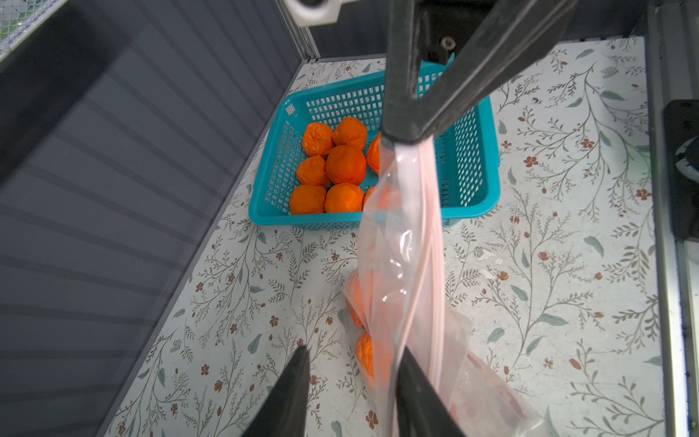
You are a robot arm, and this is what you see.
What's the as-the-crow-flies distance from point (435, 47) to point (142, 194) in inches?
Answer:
~21.2 in.
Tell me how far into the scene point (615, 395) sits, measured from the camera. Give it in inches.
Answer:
~10.1 in.
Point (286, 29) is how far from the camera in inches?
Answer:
~26.8 in.
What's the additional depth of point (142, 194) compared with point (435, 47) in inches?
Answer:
~13.1 in.
